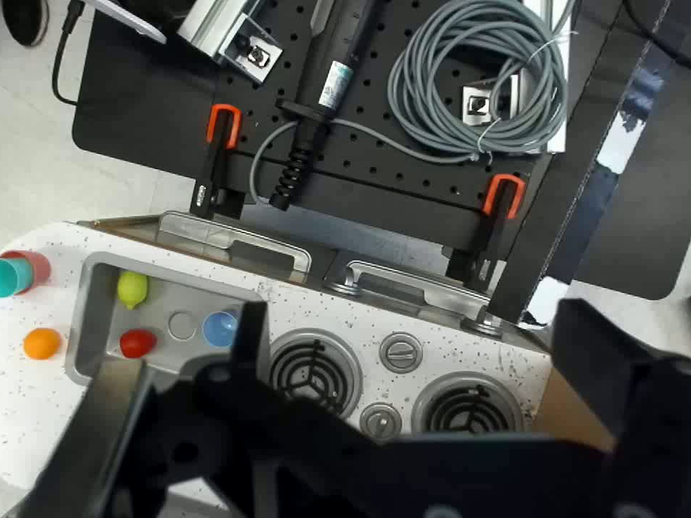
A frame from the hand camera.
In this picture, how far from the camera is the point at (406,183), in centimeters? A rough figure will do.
65 cm from the camera.
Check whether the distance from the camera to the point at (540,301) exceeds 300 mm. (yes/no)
yes
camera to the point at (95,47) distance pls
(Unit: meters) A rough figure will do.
I'd estimate 0.64 m.
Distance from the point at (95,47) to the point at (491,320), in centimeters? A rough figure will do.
Estimated: 61 cm.
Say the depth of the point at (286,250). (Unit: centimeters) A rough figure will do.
Its depth is about 79 cm.
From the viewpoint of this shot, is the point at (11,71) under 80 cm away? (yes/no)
no
